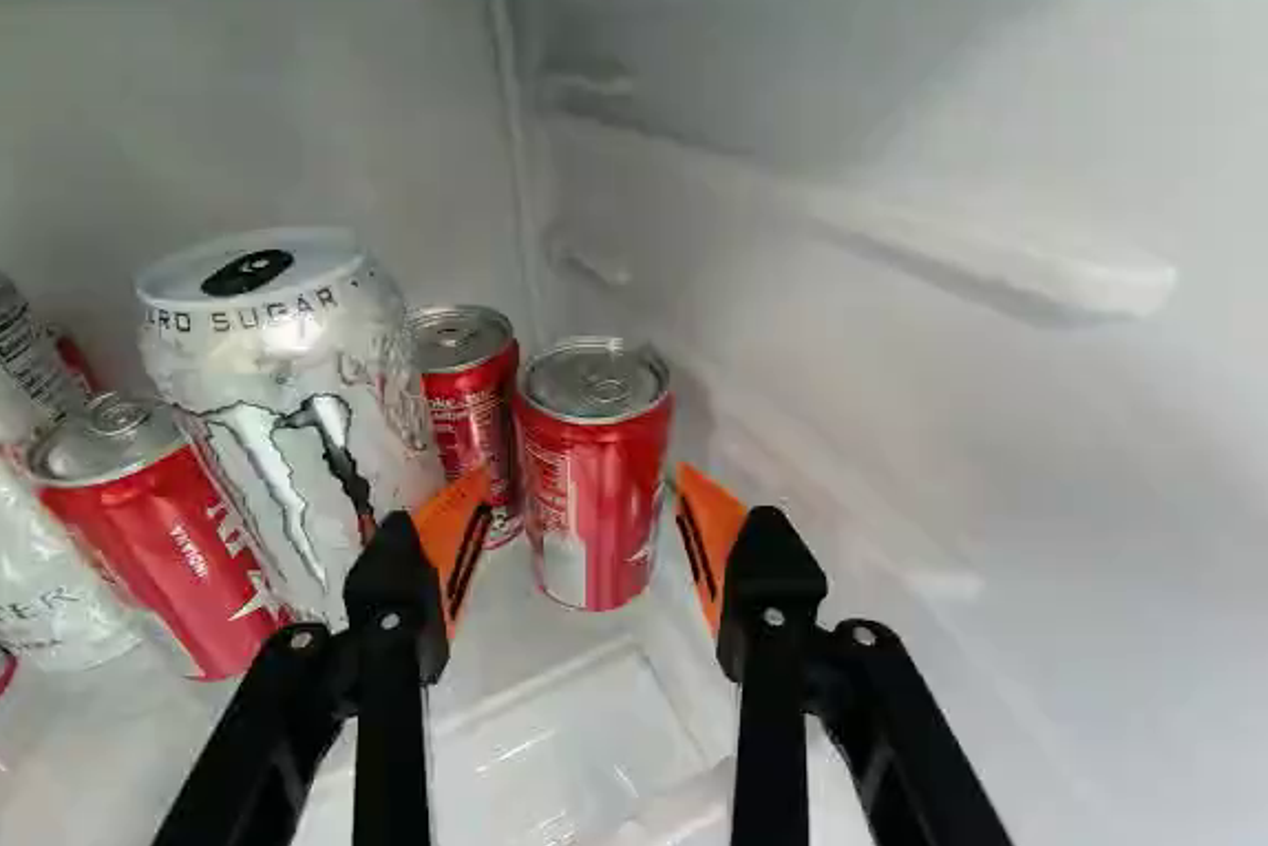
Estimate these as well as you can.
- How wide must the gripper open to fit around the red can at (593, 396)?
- 4.9 centimeters
